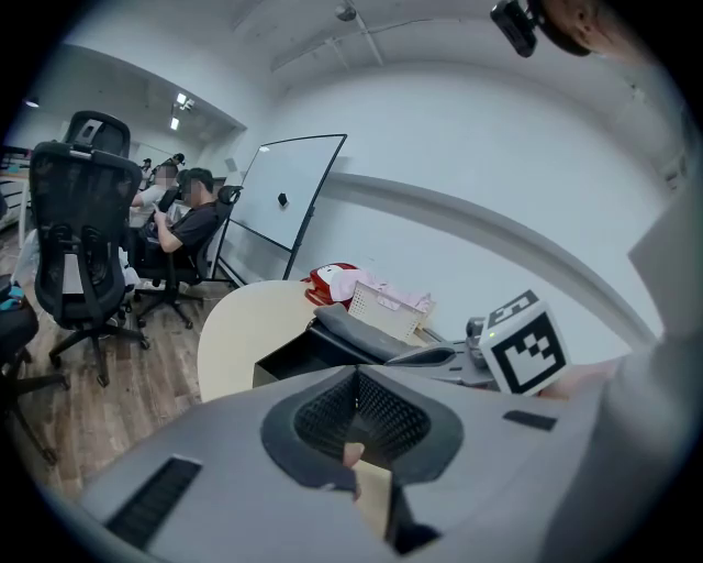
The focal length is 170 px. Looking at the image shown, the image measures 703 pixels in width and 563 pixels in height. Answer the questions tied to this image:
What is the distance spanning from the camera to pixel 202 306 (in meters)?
1.22

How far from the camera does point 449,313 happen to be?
2.859 ft

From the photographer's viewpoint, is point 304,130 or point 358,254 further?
point 304,130

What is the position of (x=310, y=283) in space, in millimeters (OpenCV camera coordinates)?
(-200, 10, 766)

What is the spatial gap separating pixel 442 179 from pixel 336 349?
0.99 meters

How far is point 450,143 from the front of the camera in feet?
2.44

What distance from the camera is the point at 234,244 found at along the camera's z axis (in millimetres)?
1897

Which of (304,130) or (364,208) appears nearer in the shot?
(364,208)

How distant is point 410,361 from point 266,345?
0.26 meters

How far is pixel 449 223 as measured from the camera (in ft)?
2.89

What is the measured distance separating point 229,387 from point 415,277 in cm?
98.2

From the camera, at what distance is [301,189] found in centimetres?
102.6

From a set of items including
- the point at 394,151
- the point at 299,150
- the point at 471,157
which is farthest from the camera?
the point at 299,150

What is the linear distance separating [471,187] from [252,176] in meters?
1.87

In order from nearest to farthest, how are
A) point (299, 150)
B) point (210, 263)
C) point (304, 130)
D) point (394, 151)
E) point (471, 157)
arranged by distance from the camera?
1. point (471, 157)
2. point (394, 151)
3. point (299, 150)
4. point (304, 130)
5. point (210, 263)

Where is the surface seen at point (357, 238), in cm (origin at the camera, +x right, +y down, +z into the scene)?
(3.4, -30.3, 114.3)

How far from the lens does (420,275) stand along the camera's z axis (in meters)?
0.96

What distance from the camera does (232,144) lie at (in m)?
1.80

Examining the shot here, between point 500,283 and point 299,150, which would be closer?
point 500,283

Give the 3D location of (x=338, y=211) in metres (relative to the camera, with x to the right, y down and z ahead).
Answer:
(-0.107, -0.536, 1.221)

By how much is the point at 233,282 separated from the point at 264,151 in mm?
1579

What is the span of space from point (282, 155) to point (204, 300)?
60.73 inches

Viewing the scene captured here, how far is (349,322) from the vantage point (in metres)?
0.33
